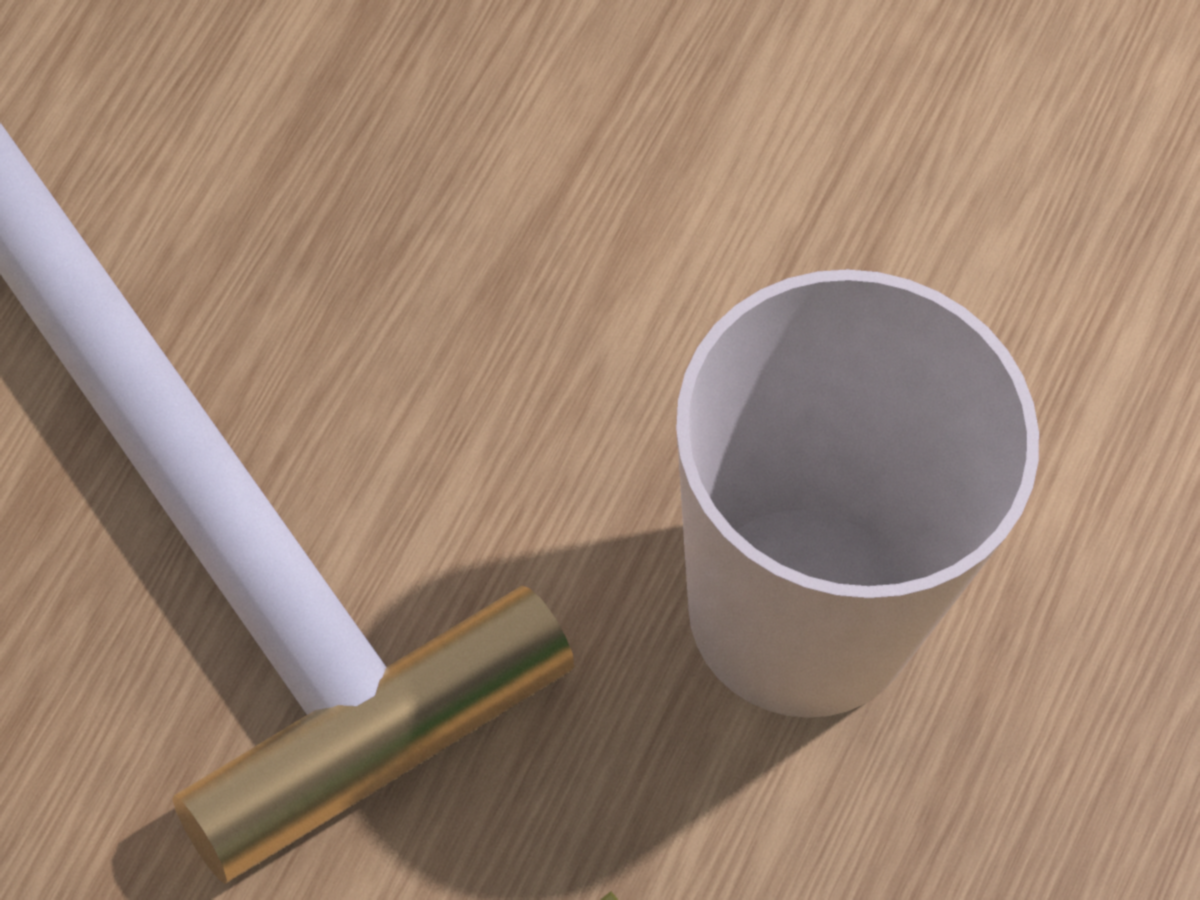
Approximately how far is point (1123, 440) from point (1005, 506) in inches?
5.31

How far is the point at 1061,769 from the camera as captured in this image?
0.99 metres

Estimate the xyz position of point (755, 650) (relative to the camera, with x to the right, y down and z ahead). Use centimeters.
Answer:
(4.1, 5.2, 95.1)

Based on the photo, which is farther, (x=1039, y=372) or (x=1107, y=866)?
(x=1039, y=372)

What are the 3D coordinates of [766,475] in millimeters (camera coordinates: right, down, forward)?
(46, 7, 998)

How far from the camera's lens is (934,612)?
0.92 metres

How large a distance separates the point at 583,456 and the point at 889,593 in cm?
15.9

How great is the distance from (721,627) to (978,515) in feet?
0.24

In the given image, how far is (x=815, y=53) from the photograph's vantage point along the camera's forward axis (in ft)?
3.57

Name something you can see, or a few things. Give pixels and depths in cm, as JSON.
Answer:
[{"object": "cup", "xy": [843, 482], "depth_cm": 100.3}]

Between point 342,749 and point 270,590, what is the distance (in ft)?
0.16

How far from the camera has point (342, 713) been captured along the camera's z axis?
3.145ft

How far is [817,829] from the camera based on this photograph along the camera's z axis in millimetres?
981

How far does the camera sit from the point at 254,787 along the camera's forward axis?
3.106 feet

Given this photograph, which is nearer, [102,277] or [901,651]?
[901,651]

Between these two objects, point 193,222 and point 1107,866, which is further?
point 193,222

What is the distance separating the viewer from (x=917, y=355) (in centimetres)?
94.5

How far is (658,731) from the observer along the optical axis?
3.248 feet
